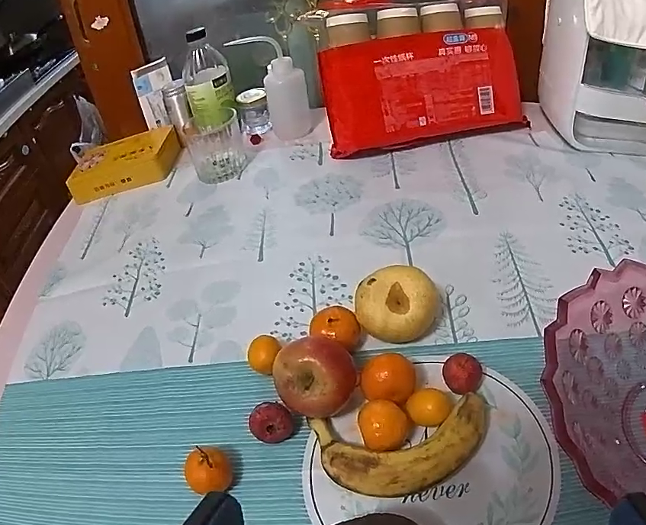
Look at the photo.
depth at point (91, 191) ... 719 mm
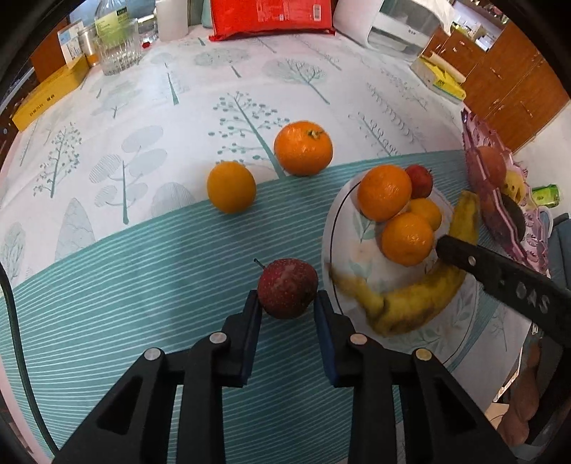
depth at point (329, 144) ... 148 mm
